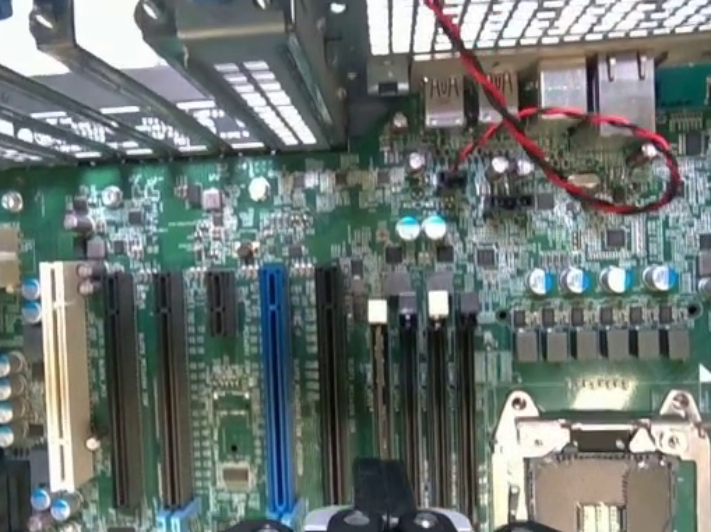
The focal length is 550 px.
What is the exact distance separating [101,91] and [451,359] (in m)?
0.144

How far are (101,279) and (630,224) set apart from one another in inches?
7.73

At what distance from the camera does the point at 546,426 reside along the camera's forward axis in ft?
0.651

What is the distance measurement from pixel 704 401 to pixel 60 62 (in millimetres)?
224

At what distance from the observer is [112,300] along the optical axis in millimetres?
202

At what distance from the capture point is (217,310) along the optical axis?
0.200 metres

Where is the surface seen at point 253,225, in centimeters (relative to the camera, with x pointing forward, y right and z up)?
(20.9, -3.9, 1.5)

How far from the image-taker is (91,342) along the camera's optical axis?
0.695 feet

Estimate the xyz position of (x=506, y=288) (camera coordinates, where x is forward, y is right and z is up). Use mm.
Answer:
(203, 55, -8)

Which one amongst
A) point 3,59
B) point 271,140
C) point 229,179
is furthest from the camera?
point 229,179

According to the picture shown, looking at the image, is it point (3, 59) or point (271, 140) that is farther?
point (271, 140)

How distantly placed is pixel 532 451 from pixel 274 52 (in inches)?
6.42

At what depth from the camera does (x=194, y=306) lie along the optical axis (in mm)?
210

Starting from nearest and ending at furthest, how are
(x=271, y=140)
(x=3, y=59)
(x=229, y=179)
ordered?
(x=3, y=59)
(x=271, y=140)
(x=229, y=179)

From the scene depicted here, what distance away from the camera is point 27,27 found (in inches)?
3.99

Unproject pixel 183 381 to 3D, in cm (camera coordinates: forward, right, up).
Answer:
(20.9, -6.6, -4.5)

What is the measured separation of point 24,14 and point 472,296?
145 millimetres

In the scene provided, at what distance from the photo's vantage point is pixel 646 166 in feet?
0.653

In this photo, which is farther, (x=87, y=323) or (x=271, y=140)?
(x=87, y=323)

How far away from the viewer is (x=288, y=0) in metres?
0.096

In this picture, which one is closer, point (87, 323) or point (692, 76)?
point (692, 76)

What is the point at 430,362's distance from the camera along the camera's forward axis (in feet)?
0.662

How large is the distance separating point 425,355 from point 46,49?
0.496 ft
